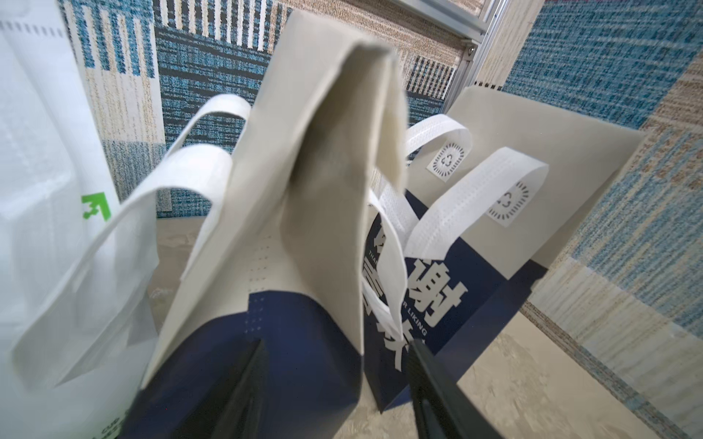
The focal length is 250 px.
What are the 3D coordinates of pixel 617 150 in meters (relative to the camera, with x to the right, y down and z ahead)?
(0.153, -0.032, 0.135)

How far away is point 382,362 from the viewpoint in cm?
24.7

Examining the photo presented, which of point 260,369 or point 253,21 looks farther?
point 253,21

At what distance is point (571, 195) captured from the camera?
148 mm

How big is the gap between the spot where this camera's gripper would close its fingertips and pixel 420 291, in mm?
138

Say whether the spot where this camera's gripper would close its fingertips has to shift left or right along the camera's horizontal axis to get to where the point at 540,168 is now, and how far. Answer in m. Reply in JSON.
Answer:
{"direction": "right", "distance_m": 0.117}

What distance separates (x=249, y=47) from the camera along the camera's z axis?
35.3 cm

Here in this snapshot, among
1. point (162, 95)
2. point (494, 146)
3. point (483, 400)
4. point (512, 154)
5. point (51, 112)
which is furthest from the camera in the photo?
point (162, 95)

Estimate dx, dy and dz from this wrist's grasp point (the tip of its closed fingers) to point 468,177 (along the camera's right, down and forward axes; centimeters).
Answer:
(8.0, -7.1, 5.7)

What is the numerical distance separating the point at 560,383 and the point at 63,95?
0.533 m

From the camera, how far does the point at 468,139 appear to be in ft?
0.635

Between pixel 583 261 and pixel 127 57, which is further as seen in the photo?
pixel 583 261

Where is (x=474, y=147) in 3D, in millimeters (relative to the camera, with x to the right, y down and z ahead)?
(109, -50, 199)

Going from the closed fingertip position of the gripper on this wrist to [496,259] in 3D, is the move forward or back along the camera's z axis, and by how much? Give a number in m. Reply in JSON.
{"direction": "forward", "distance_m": 0.077}

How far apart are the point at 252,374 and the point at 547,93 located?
1.991 feet

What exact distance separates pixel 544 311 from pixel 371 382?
415 millimetres

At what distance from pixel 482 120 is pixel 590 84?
1.222 feet

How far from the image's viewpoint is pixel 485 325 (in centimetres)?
19.7

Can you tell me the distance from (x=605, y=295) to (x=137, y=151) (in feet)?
2.479

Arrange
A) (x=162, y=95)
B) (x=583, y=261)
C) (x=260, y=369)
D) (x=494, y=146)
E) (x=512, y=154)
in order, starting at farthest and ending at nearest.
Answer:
(x=583, y=261), (x=162, y=95), (x=494, y=146), (x=512, y=154), (x=260, y=369)

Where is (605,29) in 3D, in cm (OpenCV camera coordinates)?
(41.2, -26.7, 38.0)

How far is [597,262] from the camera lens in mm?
403

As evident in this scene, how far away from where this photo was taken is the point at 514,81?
1.617 feet

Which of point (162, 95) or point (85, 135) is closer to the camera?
point (85, 135)

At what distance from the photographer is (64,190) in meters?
0.108

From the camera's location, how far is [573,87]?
416 mm

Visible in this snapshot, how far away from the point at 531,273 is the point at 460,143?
0.104 m
